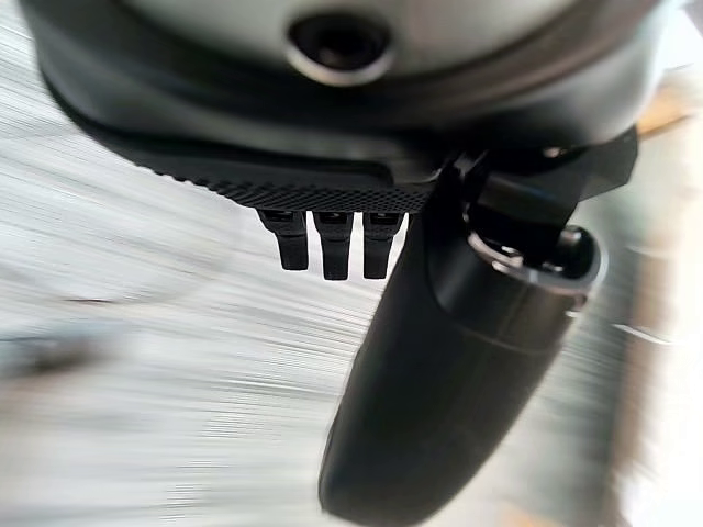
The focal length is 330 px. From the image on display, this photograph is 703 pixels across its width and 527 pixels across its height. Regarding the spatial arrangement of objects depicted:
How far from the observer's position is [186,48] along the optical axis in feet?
0.144

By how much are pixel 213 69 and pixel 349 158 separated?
2.4 cm

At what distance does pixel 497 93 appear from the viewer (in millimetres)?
49

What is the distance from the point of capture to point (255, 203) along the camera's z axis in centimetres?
8.5

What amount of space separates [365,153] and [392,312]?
0.037 metres

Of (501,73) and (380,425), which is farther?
(380,425)

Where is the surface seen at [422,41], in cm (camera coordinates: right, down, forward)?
(0.7, -3.0, 4.3)

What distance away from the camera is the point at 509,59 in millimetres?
45

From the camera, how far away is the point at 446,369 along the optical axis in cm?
7.4

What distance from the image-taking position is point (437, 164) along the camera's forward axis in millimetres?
63

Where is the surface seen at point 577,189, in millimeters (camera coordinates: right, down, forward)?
(40, -16, 63)

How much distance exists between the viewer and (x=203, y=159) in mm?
61

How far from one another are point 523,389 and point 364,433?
0.136 feet

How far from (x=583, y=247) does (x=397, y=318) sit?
42 mm

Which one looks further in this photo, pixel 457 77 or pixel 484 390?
pixel 484 390

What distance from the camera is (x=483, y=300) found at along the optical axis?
0.066 metres

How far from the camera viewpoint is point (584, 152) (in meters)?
0.060

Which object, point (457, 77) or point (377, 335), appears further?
point (377, 335)

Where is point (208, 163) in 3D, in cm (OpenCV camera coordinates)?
(-2.9, -2.1, 6.2)

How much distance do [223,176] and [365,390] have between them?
61mm
